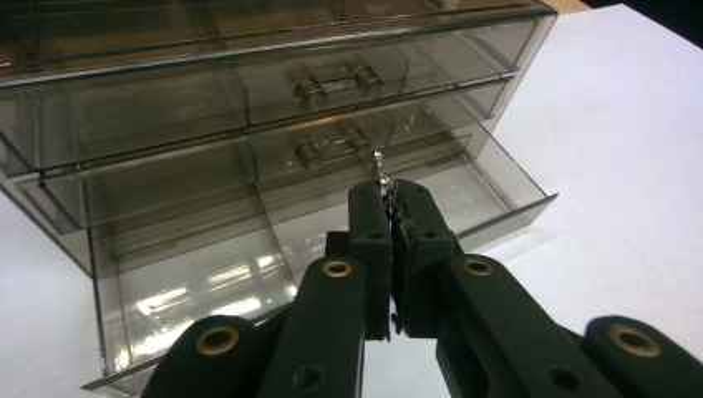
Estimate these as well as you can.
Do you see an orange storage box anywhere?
Nope
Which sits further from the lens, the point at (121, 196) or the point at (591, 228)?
The point at (591, 228)
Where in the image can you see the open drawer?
(498, 178)
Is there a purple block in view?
Nope
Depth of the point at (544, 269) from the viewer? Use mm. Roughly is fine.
207 mm
